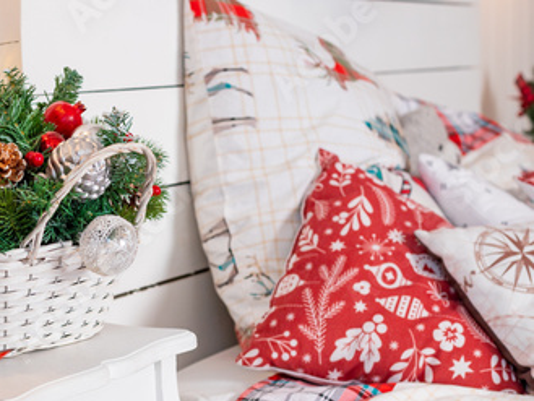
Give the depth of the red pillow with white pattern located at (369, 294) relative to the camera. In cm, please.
223.2 cm

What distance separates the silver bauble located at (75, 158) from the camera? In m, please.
1.824 m

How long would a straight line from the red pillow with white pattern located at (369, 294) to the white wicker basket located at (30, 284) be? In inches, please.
25.5 in

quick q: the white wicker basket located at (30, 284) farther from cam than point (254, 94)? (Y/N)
N

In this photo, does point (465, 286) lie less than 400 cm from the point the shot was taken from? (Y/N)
Y

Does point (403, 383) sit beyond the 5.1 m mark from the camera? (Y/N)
N

